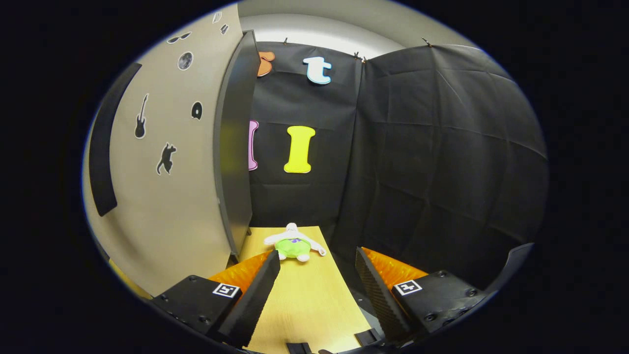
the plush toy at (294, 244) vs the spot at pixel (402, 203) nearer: the plush toy at (294, 244)
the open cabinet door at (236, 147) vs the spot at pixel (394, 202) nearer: the open cabinet door at (236, 147)
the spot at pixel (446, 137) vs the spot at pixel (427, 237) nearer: the spot at pixel (446, 137)
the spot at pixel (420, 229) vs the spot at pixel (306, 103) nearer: the spot at pixel (420, 229)
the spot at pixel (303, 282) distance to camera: 460mm
